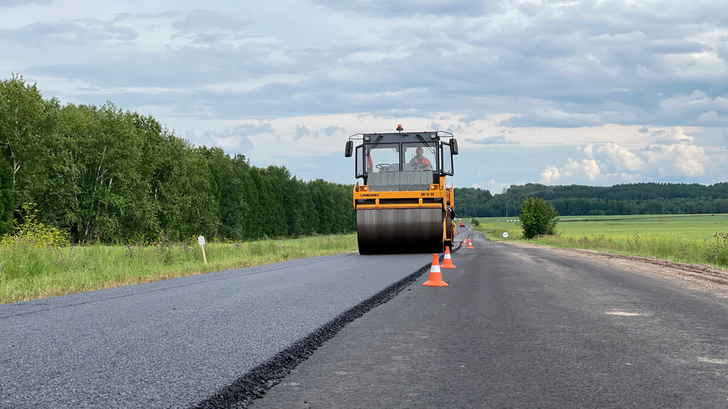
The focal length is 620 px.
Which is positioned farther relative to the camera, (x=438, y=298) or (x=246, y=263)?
(x=246, y=263)

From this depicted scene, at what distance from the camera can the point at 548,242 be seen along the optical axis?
54.2 metres

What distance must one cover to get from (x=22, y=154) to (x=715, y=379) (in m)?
42.5

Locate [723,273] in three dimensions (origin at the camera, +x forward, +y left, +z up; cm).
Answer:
(1491, -867, -167)

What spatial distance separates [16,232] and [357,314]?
120ft

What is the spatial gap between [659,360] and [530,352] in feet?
3.59

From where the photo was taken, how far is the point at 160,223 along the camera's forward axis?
54.6 metres

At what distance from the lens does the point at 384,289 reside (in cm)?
1066

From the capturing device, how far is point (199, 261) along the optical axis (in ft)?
65.0

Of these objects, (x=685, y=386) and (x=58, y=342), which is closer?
(x=685, y=386)

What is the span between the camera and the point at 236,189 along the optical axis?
232 ft

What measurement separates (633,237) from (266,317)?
1645 inches

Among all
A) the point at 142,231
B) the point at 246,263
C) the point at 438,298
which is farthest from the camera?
the point at 142,231

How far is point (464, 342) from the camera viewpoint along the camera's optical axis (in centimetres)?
632

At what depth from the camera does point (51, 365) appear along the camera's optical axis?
16.4 feet

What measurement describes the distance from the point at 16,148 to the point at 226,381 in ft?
134

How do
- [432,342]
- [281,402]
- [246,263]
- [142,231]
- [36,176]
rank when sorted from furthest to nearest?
[142,231] > [36,176] > [246,263] > [432,342] > [281,402]

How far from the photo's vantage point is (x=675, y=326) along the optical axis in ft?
23.5

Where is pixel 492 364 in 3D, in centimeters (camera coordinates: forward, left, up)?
(532, -111, -138)

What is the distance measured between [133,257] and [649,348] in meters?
15.7

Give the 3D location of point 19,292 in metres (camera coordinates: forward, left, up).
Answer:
(10.27, 5.72, -1.46)

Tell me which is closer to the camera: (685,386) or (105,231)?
(685,386)

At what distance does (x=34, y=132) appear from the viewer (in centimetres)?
4053
